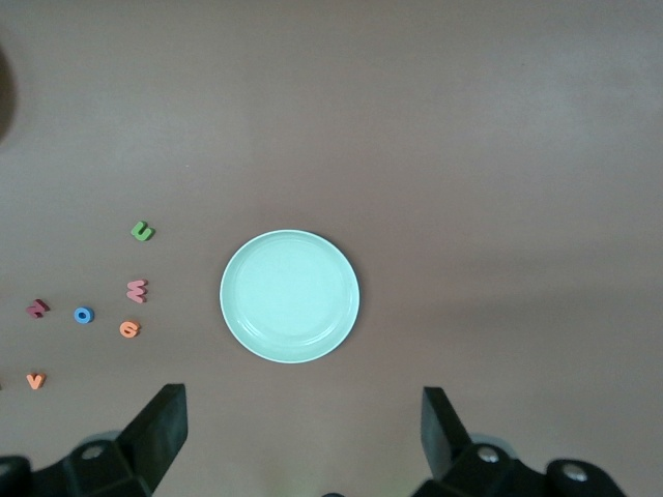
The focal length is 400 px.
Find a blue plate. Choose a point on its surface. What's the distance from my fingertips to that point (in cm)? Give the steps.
Where the fingertips would meet: at (307, 396), depth ≈ 16.4 cm
Blue plate: at (288, 294), depth ≈ 59.3 cm
Forward = object depth - fingertip depth = 59.3 - 16.4 = 42.9 cm
Right of the fingertips ≈ -5.6 cm
Down from the fingertips ≈ 0.6 cm
Total distance = sqrt(forward^2 + right^2 + down^2) = sqrt(42.9^2 + (-5.6)^2 + 0.6^2) = 43.3 cm
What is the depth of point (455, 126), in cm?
55.1
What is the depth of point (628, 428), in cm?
63.0
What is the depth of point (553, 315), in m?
0.60
